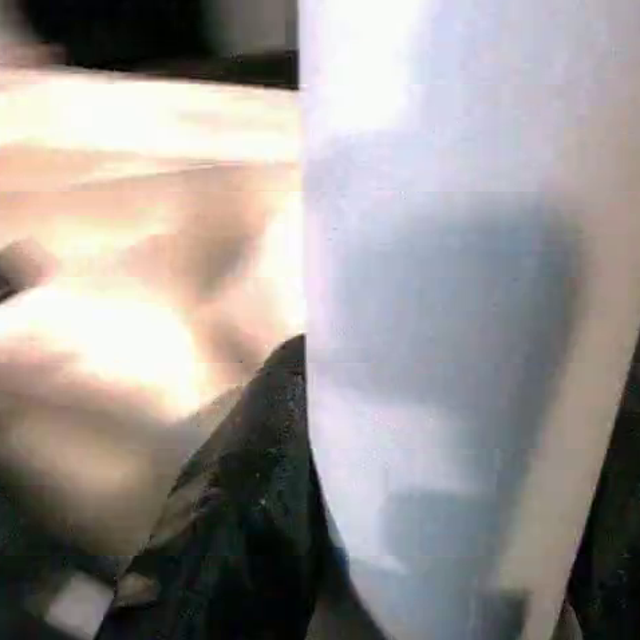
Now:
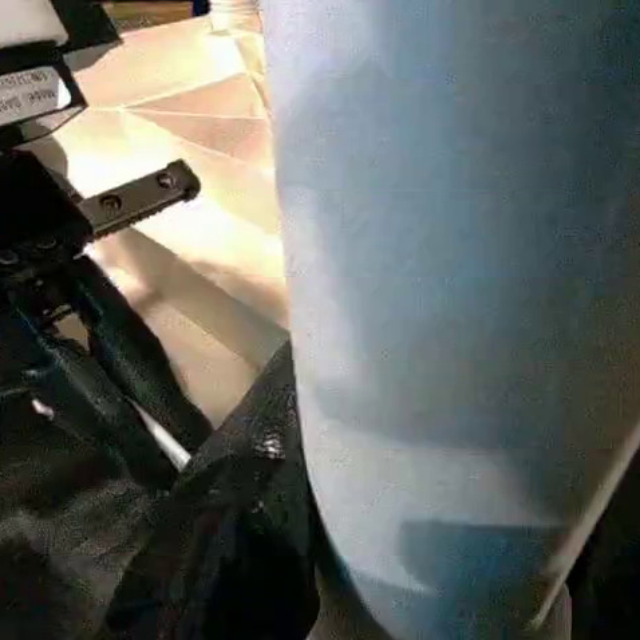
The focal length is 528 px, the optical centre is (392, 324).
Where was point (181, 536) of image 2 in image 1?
on the gripper
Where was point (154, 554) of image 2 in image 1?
on the gripper
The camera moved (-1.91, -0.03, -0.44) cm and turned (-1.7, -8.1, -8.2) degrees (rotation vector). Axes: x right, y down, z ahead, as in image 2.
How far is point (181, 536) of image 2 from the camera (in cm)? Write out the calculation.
Same point in image 1: it moves with the camera, so can't triangulate
Depth ~ 6.3 cm
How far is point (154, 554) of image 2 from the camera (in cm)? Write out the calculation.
Same point in image 1: it moves with the camera, so can't triangulate
Depth ~ 6.1 cm
